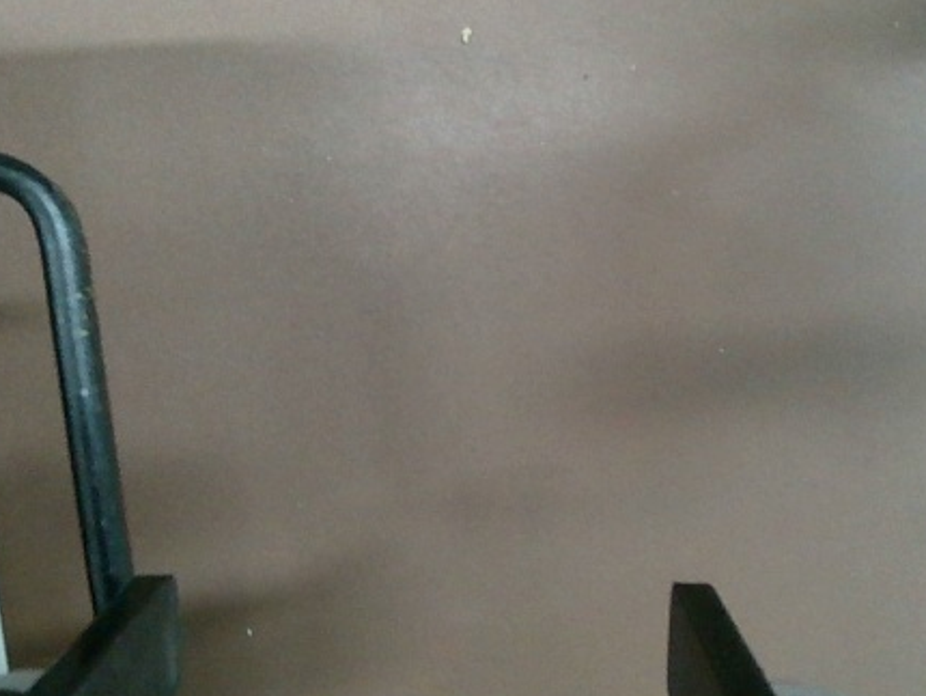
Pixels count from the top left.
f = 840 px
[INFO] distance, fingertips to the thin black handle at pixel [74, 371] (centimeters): 8
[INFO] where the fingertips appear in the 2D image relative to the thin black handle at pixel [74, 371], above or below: below
